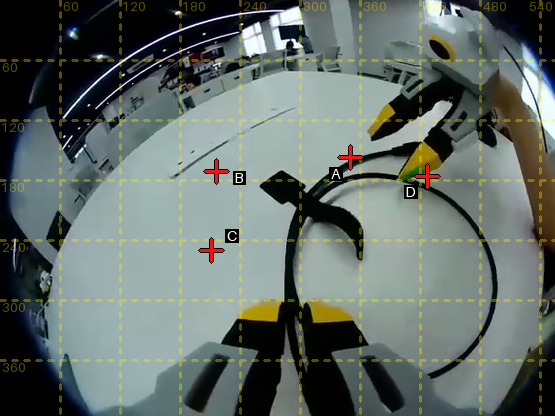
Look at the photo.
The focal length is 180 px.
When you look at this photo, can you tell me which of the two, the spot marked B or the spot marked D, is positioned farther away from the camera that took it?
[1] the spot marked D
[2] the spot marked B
[2]
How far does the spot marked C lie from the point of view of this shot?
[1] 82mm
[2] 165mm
[2]
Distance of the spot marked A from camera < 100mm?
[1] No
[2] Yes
[1]
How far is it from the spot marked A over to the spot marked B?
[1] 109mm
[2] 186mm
[2]
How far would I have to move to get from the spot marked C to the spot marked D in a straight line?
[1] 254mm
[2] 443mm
[1]
